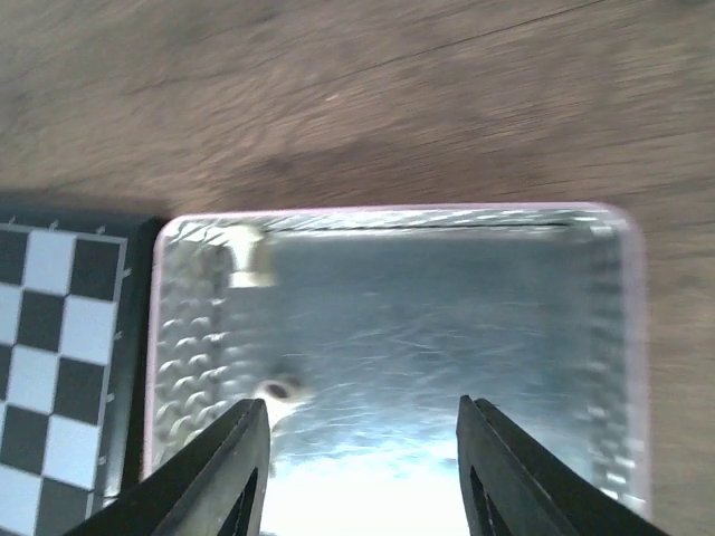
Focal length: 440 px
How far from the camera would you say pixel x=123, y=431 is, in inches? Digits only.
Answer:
8.5
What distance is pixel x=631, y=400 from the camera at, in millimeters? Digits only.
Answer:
162
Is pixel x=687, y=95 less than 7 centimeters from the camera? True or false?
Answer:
False
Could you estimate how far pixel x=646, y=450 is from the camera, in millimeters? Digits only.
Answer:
167
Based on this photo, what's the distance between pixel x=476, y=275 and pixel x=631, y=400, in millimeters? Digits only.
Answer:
74
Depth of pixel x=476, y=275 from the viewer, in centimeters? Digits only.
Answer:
18.4
